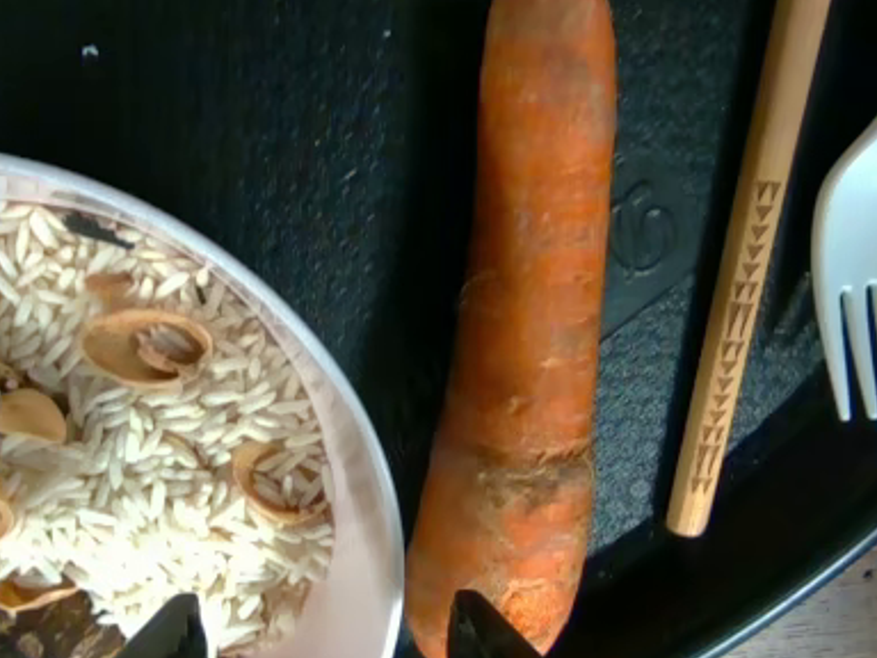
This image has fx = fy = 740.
(1) To spot the raised round stamp near the end of an edge-to-edge sweep of the photo, should the sweep begin at the right or left edge?
Solution: Left
(2) Which way, right or left, should the raised round stamp be pushed, as seen from the camera, to bring it to the middle of the picture?
Solution: Left
